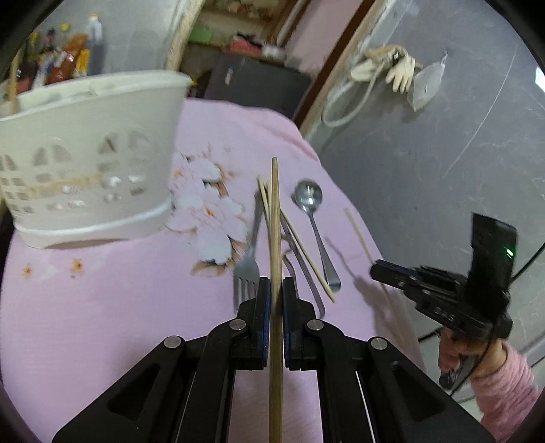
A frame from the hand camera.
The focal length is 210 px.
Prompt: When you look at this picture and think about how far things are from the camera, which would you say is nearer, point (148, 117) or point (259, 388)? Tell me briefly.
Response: That's point (148, 117).

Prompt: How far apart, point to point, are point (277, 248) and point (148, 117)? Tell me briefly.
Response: About 12.8 cm.

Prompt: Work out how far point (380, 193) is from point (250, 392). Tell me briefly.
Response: approx 87.0 cm

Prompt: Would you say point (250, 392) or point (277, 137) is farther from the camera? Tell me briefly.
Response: My answer is point (277, 137).

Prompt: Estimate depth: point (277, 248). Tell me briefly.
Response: That's 14.9 cm.

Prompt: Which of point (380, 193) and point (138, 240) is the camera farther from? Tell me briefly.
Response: Farther: point (380, 193)

